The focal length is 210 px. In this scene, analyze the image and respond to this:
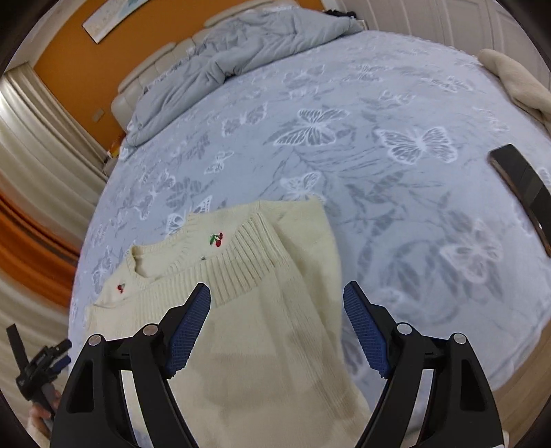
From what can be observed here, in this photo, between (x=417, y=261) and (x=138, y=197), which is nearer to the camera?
(x=417, y=261)

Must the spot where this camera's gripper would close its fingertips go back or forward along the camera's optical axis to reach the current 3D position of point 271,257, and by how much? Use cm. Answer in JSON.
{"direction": "forward", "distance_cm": 7.1}

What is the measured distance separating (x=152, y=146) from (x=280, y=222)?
86.3cm

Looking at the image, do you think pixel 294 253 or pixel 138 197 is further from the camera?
pixel 138 197

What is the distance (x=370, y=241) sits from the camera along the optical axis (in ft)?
0.640

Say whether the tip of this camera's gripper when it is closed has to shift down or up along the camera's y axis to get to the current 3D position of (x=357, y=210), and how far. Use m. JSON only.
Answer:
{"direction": "up", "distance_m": 0.060}

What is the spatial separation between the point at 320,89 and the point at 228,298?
467 mm

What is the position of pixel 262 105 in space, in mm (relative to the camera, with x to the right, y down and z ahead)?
(-35, -316, 467)

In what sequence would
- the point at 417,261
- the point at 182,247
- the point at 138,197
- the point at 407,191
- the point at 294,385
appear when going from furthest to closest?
the point at 138,197, the point at 182,247, the point at 407,191, the point at 417,261, the point at 294,385

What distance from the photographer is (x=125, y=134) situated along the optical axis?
1484mm

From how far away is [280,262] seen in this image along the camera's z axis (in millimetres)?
194

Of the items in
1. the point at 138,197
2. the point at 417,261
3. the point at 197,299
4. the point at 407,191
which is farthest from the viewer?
the point at 138,197

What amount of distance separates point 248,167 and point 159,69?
1.664m

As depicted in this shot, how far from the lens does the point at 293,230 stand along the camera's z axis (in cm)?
21.3

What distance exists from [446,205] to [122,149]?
4.362 feet

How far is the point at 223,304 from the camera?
7.89 inches

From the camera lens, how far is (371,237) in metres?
0.196

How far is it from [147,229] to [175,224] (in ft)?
0.336

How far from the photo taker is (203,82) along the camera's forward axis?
0.802 metres

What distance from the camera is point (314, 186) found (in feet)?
0.850

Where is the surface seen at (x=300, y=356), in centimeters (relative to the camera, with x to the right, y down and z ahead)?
(1.9, 9.9, 14.9)

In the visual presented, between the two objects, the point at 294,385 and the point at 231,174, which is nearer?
the point at 294,385

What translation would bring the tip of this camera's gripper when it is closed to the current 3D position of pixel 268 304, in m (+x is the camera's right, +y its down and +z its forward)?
(-0.008, 0.028, 0.054)

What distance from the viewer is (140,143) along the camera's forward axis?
883 millimetres

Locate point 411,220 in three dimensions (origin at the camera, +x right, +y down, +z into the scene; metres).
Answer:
(0.136, -0.012, 0.186)

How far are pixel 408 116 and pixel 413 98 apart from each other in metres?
0.077

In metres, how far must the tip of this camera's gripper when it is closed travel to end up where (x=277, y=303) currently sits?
0.056
